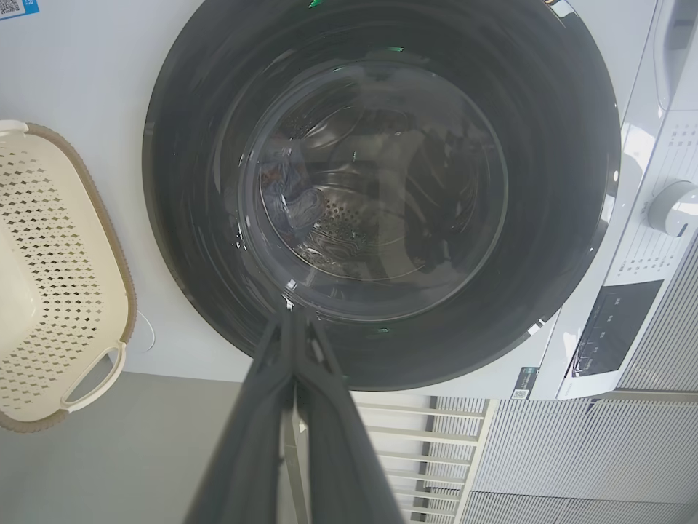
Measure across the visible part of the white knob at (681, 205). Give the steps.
Physical span ≈ 5.1 cm
Endpoints: (668, 233), (692, 184)
Span in pixels = √((692 - 668)² + (233 - 184)²) = 55 px
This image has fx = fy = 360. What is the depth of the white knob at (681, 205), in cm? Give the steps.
Distance = focal length · physical span / span in pixels = 360 · 5.1 / 55 = 33.4 cm
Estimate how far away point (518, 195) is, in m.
0.339
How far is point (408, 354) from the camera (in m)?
0.427
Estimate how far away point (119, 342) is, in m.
0.457
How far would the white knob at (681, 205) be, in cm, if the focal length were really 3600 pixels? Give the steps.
Distance = focal length · physical span / span in pixels = 3600 · 5.1 / 55 = 333.8 cm
